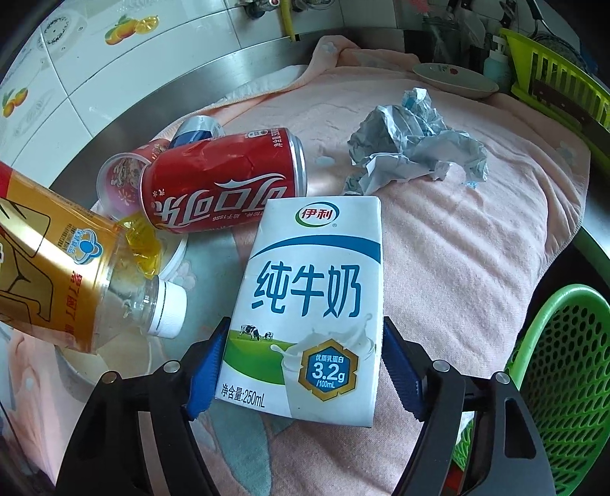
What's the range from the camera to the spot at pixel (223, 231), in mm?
185mm
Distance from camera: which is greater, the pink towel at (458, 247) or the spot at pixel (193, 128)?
the spot at pixel (193, 128)
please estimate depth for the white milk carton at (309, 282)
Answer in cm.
9.6cm
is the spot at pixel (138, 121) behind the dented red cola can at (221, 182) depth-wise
yes
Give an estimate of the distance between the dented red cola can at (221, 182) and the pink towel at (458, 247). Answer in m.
0.156m
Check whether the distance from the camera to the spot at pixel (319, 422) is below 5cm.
no
